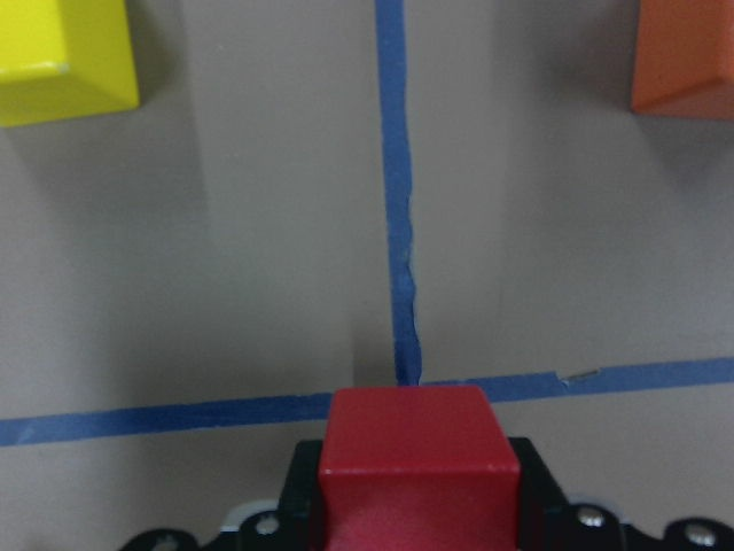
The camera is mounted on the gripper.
Query: What is the depth value of pixel (369, 86) (centimeters)?
Result: about 18.2 centimeters
Query: What is the depth value of pixel (397, 352) (centimeters)?
Result: about 19.3 centimeters
Query: What is the depth value of pixel (185, 398) (centimeters)?
Result: about 19.2 centimeters
Query: What is the depth value of pixel (227, 96) (centimeters)?
Result: about 18.1 centimeters
Query: What is the depth value of pixel (696, 458) (centimeters)?
Result: about 20.1 centimeters
Query: What is the depth value of pixel (211, 80) (centimeters)?
Result: about 18.0 centimeters
Query: How far do you reckon pixel (493, 26) is from pixel (185, 398) (centimeters)?
Result: about 16.9 centimeters
